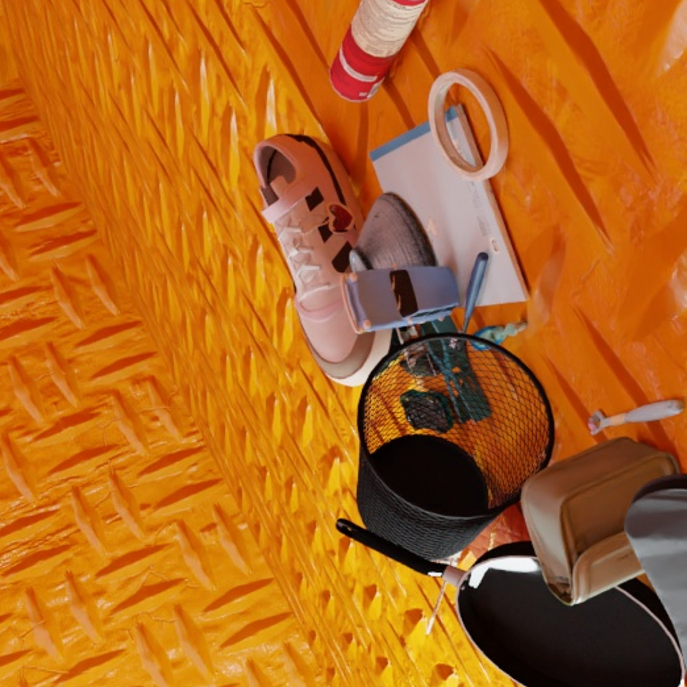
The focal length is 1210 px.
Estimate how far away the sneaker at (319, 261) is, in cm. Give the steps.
Edge pixels: (279, 134), (365, 380)
True size across the line of sight ≈ 28.6 cm
Size in pixels = √((365 - 279)² + (380 - 134)²) = 261 px
Distance from the camera = focal length · true size / size in pixels = 1210 · 28.6 / 261 = 132.6 cm
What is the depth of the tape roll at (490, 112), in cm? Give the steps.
Edge pixels: (441, 73), (495, 176)
True size across the line of sight ≈ 9.8 cm
Size in pixels = √((495 - 441)² + (176 - 73)²) = 116 px
Distance from the camera = focal length · true size / size in pixels = 1210 · 9.8 / 116 = 102.2 cm
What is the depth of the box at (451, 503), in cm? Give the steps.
Edge pixels: (434, 437), (434, 623)
True size across the line of sight ≈ 21.3 cm
Size in pixels = 623 - 437 = 186 px
Distance from the camera = focal length · true size / size in pixels = 1210 · 21.3 / 186 = 138.6 cm
